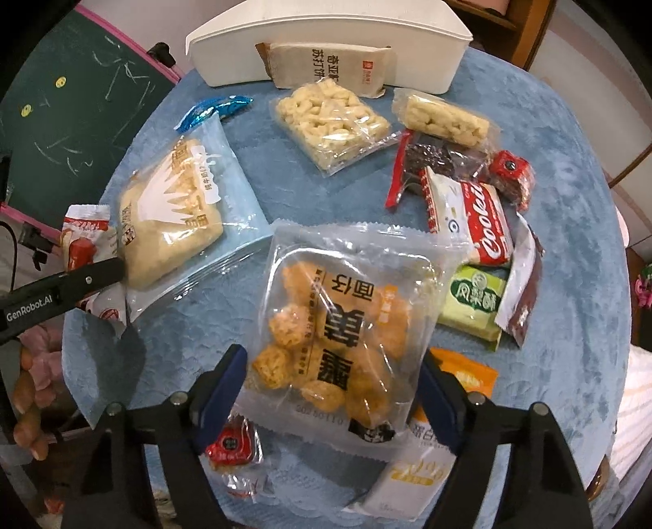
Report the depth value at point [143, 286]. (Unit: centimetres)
15.6 cm
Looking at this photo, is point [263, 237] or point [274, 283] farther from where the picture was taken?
Point [263, 237]
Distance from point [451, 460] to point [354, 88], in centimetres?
31.1 cm
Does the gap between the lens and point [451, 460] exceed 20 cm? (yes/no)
No
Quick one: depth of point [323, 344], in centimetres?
11.0 cm
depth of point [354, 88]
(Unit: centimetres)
19.1 cm
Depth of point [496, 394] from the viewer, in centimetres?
12.7 cm
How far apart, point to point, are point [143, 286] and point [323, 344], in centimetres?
15.1 cm
